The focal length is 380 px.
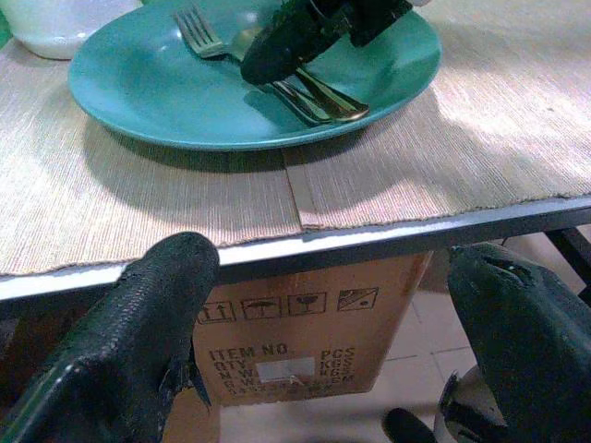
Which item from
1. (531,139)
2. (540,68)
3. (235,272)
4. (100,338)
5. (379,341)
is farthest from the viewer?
(379,341)

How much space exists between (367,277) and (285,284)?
9.8cm

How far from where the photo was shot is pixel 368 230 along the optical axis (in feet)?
0.61

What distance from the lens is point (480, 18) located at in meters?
0.33

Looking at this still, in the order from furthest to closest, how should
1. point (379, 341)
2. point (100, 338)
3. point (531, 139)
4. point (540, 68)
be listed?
point (379, 341)
point (540, 68)
point (531, 139)
point (100, 338)

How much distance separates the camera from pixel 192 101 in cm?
25.4

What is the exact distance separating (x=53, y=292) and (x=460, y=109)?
0.25 m

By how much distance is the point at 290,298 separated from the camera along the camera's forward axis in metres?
0.46

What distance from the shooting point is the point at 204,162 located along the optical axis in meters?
0.22

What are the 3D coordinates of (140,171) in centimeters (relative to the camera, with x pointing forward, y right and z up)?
(21.5, -9.0, 3.0)

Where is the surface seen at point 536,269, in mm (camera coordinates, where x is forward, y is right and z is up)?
(78, 49, -9)

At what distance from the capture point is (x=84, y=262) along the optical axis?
176 mm

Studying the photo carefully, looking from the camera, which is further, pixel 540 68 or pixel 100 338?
pixel 540 68

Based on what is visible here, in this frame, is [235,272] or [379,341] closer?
[235,272]

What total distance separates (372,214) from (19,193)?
0.19 meters

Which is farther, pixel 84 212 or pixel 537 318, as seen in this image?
pixel 84 212

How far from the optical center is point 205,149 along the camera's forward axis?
6.81 inches

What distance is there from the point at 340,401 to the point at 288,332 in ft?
1.16

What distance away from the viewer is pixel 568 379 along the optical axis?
61mm

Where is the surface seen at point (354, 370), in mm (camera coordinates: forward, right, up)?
(720, 107, -282)

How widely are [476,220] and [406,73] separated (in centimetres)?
10.0

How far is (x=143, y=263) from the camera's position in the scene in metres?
0.08

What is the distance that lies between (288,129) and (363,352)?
20.15 inches
